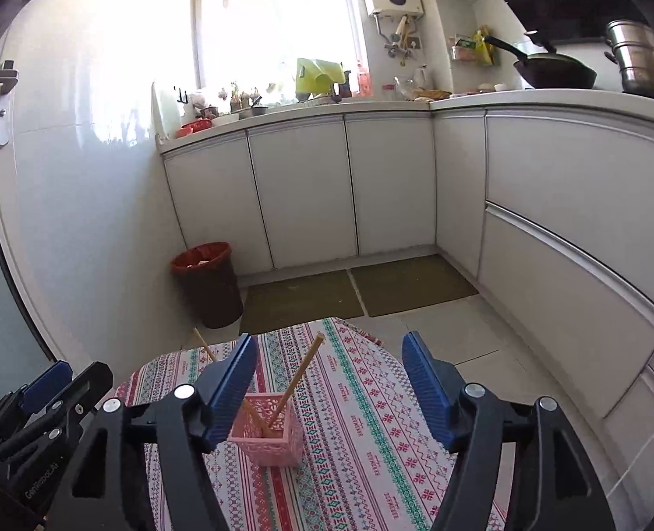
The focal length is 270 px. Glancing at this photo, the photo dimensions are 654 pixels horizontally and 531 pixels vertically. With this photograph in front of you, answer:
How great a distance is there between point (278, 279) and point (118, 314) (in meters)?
0.801

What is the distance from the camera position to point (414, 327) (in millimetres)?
906

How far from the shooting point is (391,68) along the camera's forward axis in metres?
1.327

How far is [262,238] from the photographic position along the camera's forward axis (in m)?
1.186

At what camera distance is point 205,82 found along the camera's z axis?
132.8 centimetres

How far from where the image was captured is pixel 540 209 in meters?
0.547

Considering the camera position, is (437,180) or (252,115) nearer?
(437,180)

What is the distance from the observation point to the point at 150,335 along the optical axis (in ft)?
2.453

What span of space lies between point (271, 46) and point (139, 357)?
1.813 metres

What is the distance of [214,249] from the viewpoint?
1.108 meters

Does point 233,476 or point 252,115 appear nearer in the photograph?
point 233,476

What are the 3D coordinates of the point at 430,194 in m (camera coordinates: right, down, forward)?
(0.484, -0.336, 1.168)

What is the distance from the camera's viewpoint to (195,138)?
938mm

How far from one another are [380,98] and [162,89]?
4.013ft

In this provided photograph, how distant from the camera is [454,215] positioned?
105.7 centimetres

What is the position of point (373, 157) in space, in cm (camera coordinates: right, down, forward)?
(19.8, -46.1, 107.4)

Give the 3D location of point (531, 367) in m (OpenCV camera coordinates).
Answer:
(0.639, 0.318, 0.621)

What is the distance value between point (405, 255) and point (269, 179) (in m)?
0.745

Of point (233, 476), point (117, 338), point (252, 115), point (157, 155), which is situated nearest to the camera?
point (233, 476)

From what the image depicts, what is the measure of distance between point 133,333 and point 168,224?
0.517 meters

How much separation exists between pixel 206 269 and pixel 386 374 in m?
0.741

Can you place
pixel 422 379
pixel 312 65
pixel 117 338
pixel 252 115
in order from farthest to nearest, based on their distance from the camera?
pixel 252 115, pixel 312 65, pixel 117 338, pixel 422 379

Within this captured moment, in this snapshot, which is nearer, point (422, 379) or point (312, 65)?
point (422, 379)
